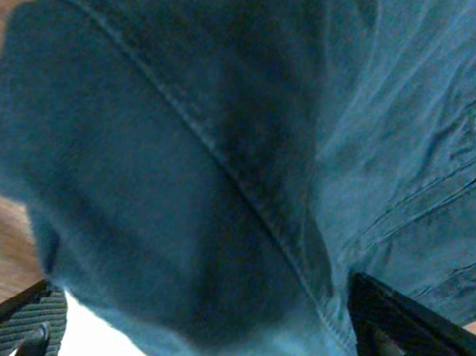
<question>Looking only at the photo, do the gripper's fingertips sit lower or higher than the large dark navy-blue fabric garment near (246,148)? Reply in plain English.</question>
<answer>In the photo, the gripper's fingertips appear lower than the large dark navy-blue fabric garment near (246,148).</answer>
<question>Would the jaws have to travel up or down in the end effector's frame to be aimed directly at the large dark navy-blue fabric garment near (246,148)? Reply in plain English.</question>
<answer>You'd move up.</answer>
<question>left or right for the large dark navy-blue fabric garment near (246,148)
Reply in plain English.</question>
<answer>I'd say right.</answer>
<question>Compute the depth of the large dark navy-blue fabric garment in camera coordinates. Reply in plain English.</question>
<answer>11.1 centimetres, roughly.</answer>
